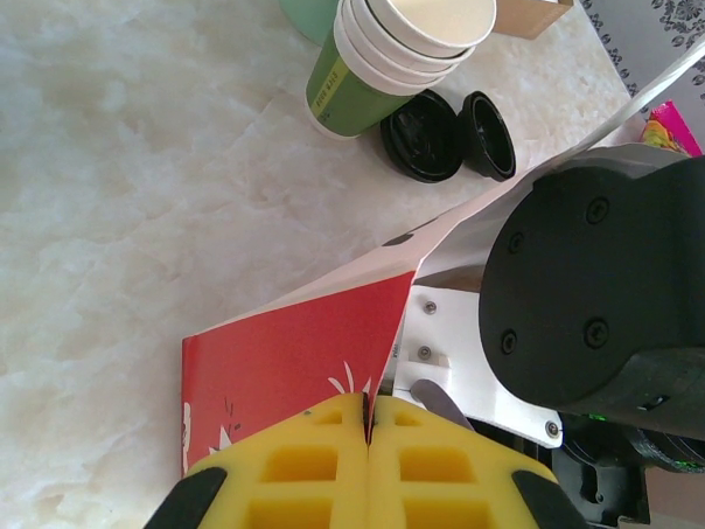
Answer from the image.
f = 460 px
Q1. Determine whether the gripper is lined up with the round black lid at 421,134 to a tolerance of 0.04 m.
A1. No.

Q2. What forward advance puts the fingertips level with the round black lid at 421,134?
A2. Close to 0.363 m.

